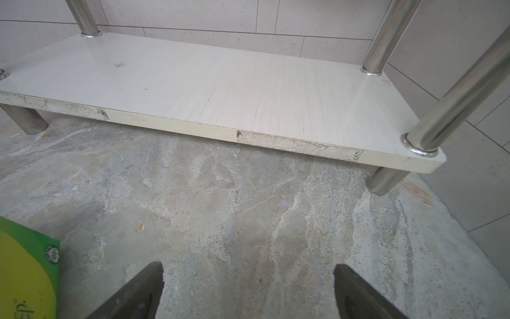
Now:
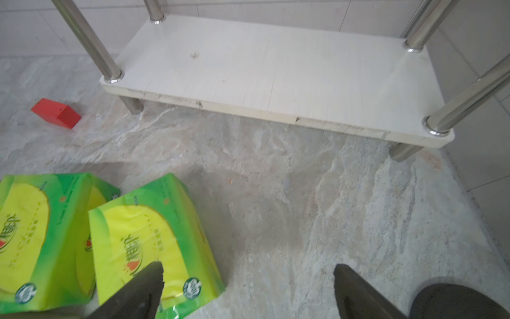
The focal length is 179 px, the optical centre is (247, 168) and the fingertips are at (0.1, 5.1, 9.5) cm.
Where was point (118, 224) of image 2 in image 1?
out of view
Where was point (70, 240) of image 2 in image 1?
out of view
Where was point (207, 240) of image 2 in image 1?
out of view
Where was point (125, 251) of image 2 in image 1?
out of view
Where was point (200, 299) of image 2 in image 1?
out of view
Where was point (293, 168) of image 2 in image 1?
[240, 205]
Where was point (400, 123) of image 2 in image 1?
[374, 140]
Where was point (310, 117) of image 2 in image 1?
[255, 131]
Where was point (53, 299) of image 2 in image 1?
out of view
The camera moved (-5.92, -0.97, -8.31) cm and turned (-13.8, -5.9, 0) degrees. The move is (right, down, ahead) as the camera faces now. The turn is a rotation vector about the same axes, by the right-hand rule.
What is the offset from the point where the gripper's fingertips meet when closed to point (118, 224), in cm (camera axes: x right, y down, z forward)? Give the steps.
Match in image 1: out of view, so can't triangulate
Depth ≈ 18.4 cm
Right of the camera ≈ -13.2 cm
Down from the camera ≈ 5.4 cm
From the fingertips = (right, down, depth) - fingertips = (-13.2, 5.4, 18.4) - (0.1, 5.1, 9.5) = (-13.3, 0.3, 8.9) cm
If I closed now, would that point be between the fingertips? no
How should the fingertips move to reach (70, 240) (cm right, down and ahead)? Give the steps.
Match in image 1: out of view, so can't triangulate
Depth ≈ 19.4 cm
Right of the camera ≈ -19.2 cm
Down from the camera ≈ 7.2 cm
From the fingertips = (right, down, depth) - fingertips = (-19.2, 7.2, 19.4) - (0.1, 5.1, 9.5) = (-19.3, 2.1, 9.9) cm
If I closed now, would that point be between the fingertips? no
